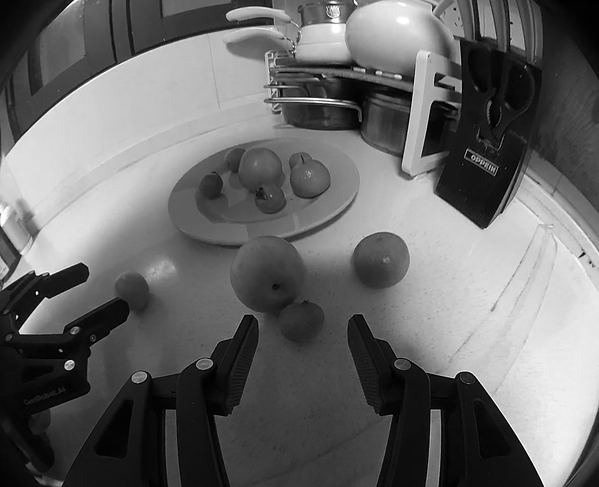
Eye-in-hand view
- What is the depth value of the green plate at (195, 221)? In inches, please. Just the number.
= 8.2
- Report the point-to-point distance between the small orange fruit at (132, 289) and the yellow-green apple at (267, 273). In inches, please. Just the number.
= 4.6
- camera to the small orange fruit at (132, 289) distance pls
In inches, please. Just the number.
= 5.7
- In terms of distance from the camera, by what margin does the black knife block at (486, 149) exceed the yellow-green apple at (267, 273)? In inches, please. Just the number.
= 1.3
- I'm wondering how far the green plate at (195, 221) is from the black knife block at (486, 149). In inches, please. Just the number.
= 12.2
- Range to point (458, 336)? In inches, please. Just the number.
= 5.3
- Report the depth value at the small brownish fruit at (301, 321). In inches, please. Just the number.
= 5.1
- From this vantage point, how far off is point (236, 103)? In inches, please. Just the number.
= 17.2
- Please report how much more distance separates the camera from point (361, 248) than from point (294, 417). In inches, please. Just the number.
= 1.8
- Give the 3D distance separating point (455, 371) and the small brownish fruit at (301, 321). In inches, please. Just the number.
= 4.5
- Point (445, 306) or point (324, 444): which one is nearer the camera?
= point (324, 444)
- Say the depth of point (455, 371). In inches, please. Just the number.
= 4.7
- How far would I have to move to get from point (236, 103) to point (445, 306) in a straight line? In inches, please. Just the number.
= 21.9
